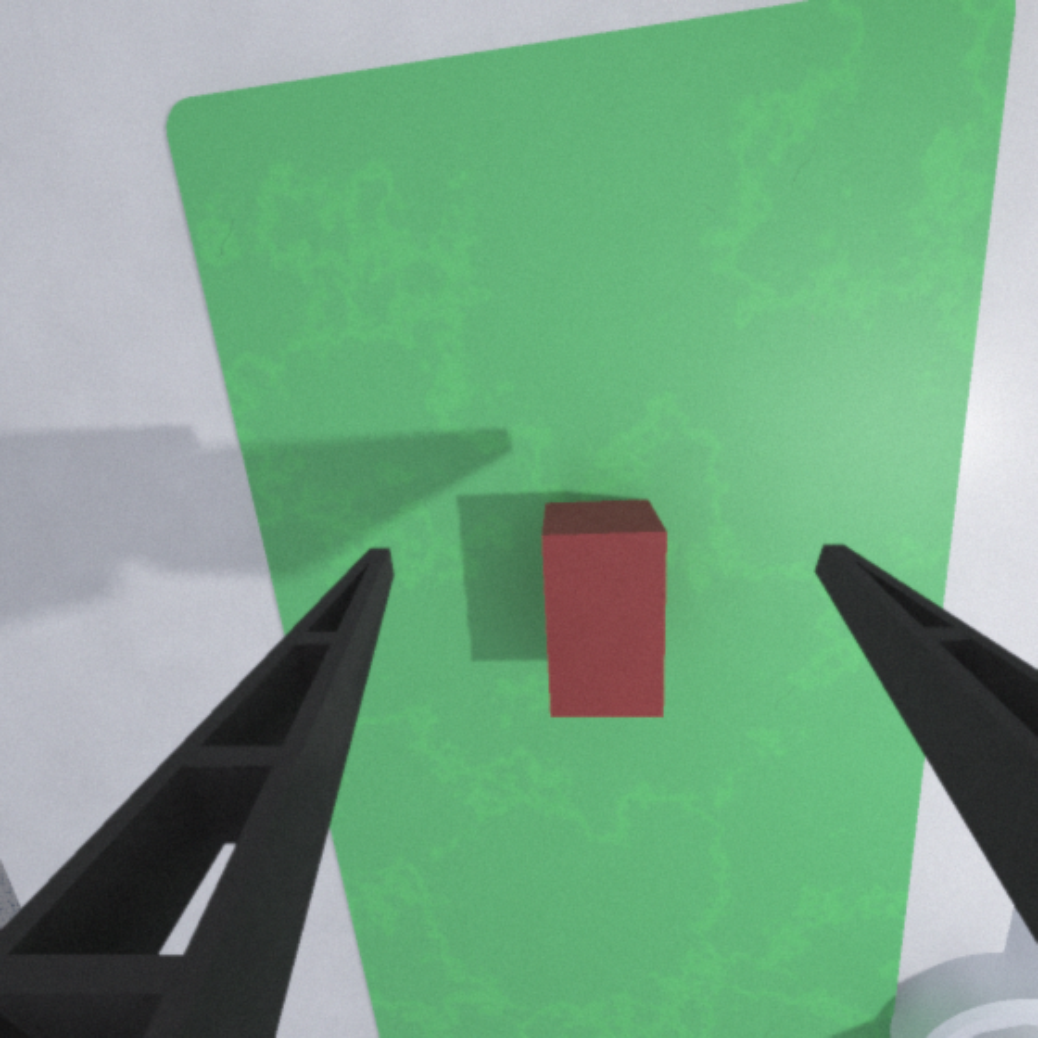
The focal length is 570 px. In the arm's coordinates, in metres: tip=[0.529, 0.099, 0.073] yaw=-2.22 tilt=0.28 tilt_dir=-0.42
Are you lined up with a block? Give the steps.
Block: at (605, 608)
Where the gripper would land: (586, 467)
Gap right in the picture ~ 0.005 m
Gap up in the picture ~ -0.039 m
Picture right, in the arm's axes = (cos(yaw), sin(yaw)) = (cos(-2.22), sin(-2.22)) = (-0.605, -0.797)
Picture up, in the arm's axes = (-sin(yaw), cos(yaw)) = (0.797, -0.605)
Move = gap right * picture right + gap up * picture up = 0.005 * (-0.605, -0.797) + (-0.039) * (0.797, -0.605) = (-0.034, 0.020) m
Target = tip + move = (0.529, 0.099) + (-0.034, 0.020) = (0.495, 0.119) m
Distance to move = sqrt((-0.034)**2 + 0.020**2) = 0.039 m
Lined up (within 0.02 m)? 0.039 >= 0.02, so no
